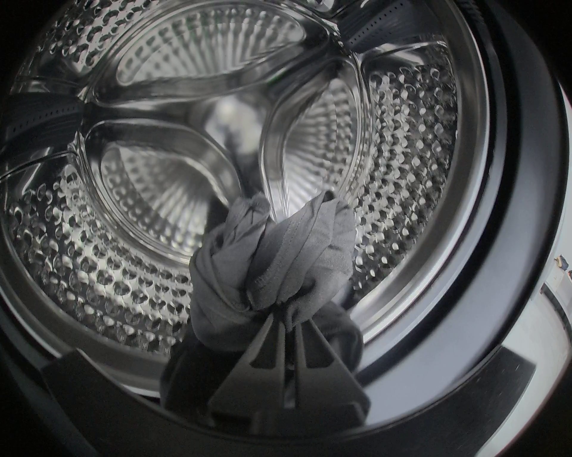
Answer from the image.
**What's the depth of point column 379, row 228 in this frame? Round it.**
23 centimetres.

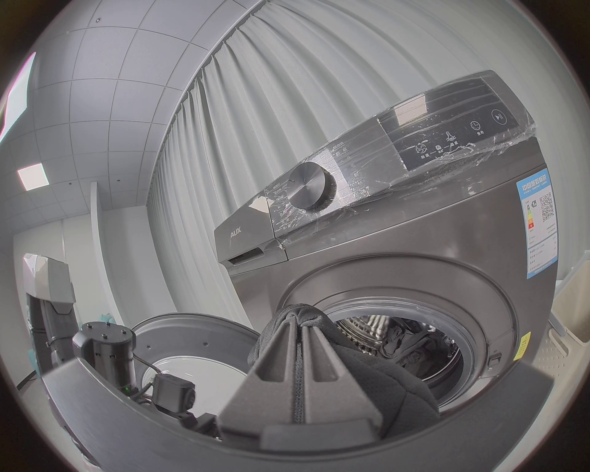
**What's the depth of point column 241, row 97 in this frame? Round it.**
88 centimetres.

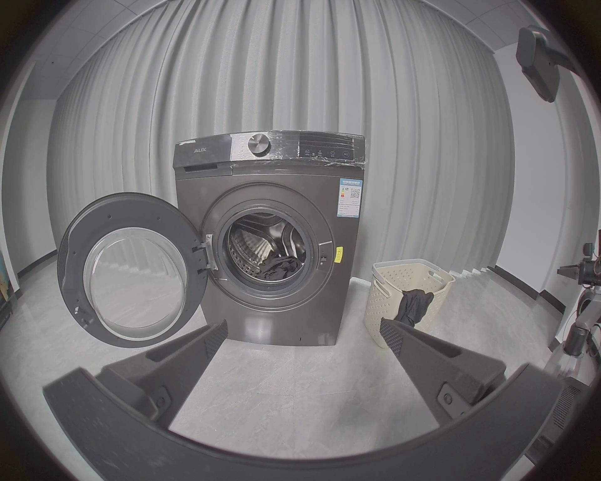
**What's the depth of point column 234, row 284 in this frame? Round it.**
56 centimetres.

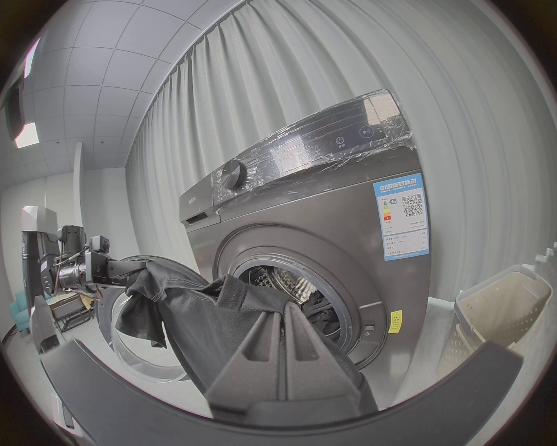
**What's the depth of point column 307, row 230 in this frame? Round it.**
24 centimetres.

